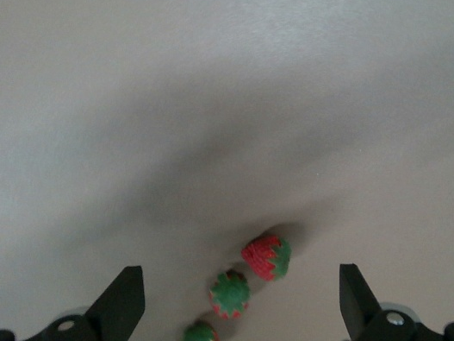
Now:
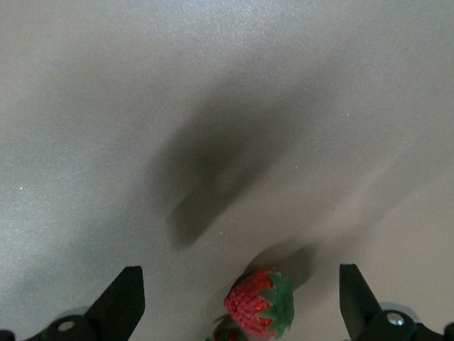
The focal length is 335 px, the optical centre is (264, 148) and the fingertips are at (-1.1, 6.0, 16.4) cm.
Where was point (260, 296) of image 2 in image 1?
[271, 249]
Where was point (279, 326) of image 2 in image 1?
[278, 272]
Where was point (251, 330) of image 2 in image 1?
[260, 270]
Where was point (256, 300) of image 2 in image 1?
[268, 251]
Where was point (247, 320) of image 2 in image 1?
[259, 263]
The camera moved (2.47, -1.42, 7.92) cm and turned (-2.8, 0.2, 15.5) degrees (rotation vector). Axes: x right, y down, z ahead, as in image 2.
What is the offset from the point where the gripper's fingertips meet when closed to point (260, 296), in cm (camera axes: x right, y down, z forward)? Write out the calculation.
In image 1: (271, 249)
Lens distortion: small
Corrected for the turn = (271, 249) rotated by (2.8, -0.2, -15.5) degrees = (294, 226)
Parallax in y = 226 - 296 = -70 px
Pixels from centre = 226 - 148 = 78 px
Depth = (focal length * move down - pixels from centre * move ahead) / parallax = (335 * (-1.42) - 78 * 7.92) / (-70) = (-475.7 - 617.76) / (-70) = -1093.46 / (-70) = 15.6 cm
Right of the camera = (x - centre x) * depth / focal length = (260 - 264) * 15.6 / 335 = -0.2 cm
Down from the camera = (y - centre y) * depth / focal length = (296 - 148) * 15.6 / 335 = 6.9 cm
Offset = (right, down, depth) - fingertips = (-0.2, 6.9, 15.6) - (-1.1, 6.0, 16.4) = (0.9, 0.9, -0.8) cm
Between the fingers? yes
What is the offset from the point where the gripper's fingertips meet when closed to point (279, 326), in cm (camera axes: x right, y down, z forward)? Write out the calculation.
In image 1: (278, 272)
Lens distortion: small
Corrected for the turn = (278, 272) rotated by (2.8, -0.2, -15.5) degrees = (307, 246)
Parallax in y = 246 - 326 = -80 px
Pixels from centre = 246 - 148 = 98 px
Depth = (focal length * move down - pixels from centre * move ahead) / parallax = (335 * (-1.42) - 98 * 7.92) / (-80) = (-475.7 - 776.16) / (-80) = -1251.86 / (-80) = 15.6 cm
Right of the camera = (x - centre x) * depth / focal length = (279 - 264) * 15.6 / 335 = 0.7 cm
Down from the camera = (y - centre y) * depth / focal length = (326 - 148) * 15.6 / 335 = 8.3 cm
Offset = (right, down, depth) - fingertips = (0.7, 8.3, 15.6) - (-1.1, 6.0, 16.4) = (1.8, 2.3, -0.8) cm
Between the fingers? no
